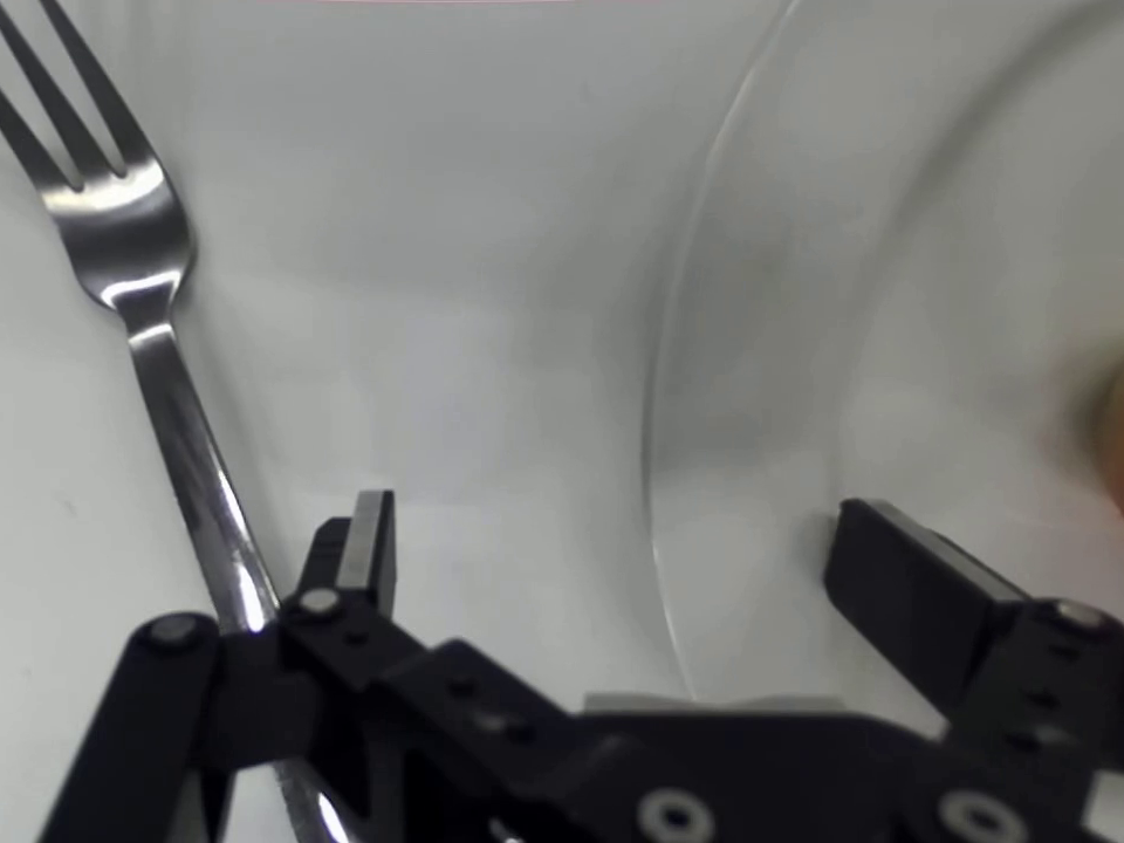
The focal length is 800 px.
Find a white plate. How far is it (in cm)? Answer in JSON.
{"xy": [948, 241], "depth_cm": 16.0}
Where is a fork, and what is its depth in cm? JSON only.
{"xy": [116, 208], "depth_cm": 15.9}
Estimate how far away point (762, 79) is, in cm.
14.8
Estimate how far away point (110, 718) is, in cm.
9.0
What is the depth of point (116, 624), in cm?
17.7
